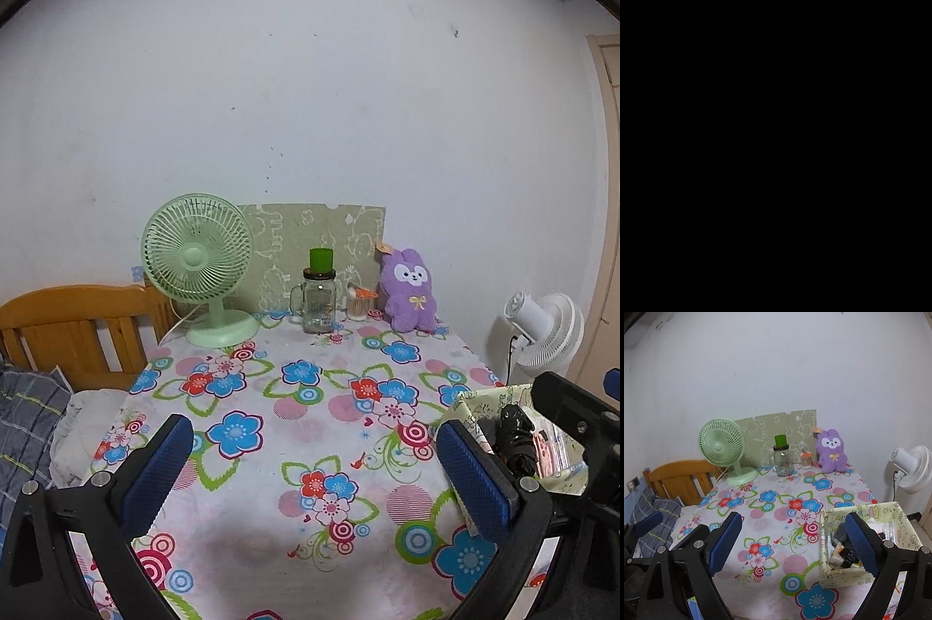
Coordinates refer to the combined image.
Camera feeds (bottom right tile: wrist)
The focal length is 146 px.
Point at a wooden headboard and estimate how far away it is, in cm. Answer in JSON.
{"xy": [678, 478], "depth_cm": 81.9}
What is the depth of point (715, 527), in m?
0.408
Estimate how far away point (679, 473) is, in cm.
80.4
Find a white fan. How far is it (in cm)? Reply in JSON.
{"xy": [913, 468], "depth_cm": 57.7}
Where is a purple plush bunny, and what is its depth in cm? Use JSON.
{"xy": [832, 451], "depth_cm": 64.0}
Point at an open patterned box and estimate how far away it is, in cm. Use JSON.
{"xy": [907, 525], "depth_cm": 22.0}
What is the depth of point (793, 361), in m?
0.557
